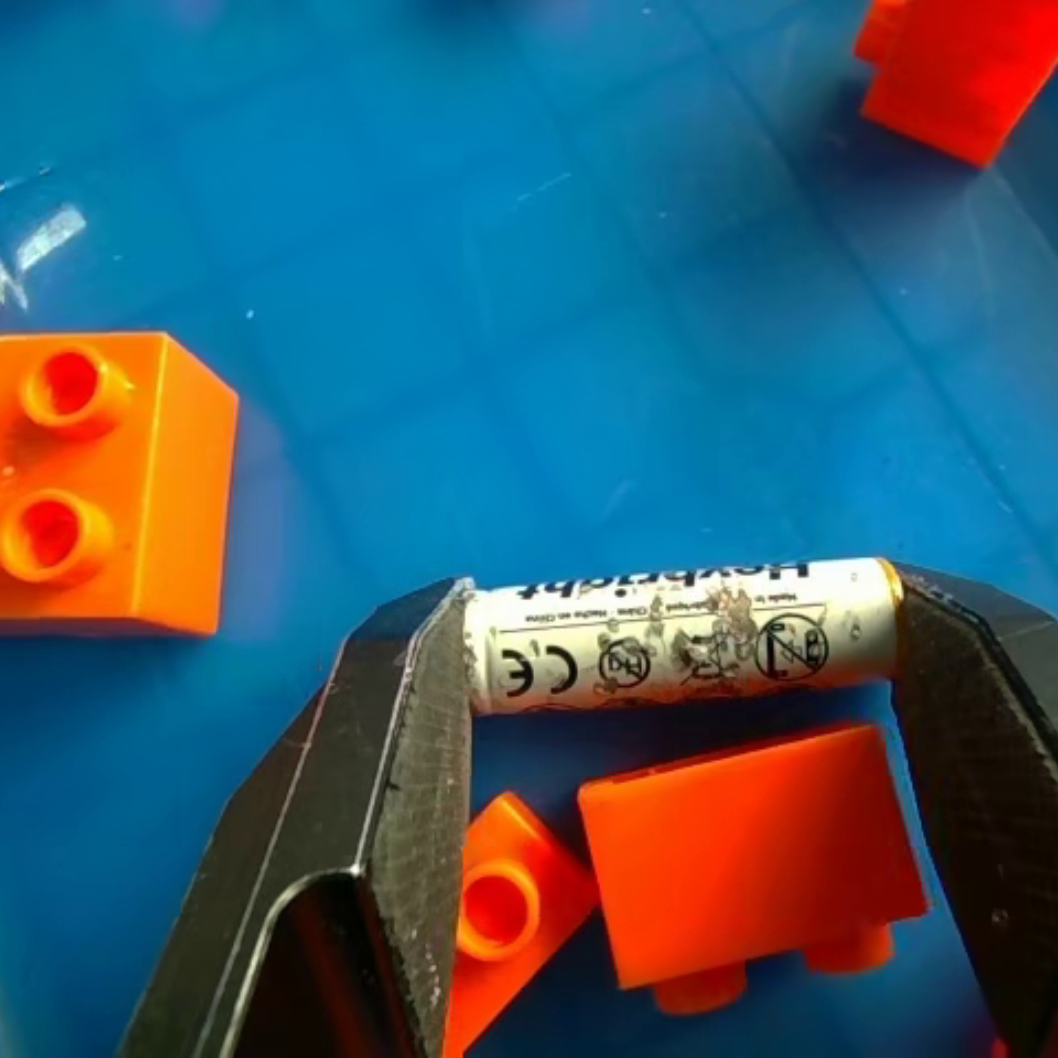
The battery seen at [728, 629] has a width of 1.4 cm.
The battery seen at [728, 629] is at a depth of 9.6 cm.
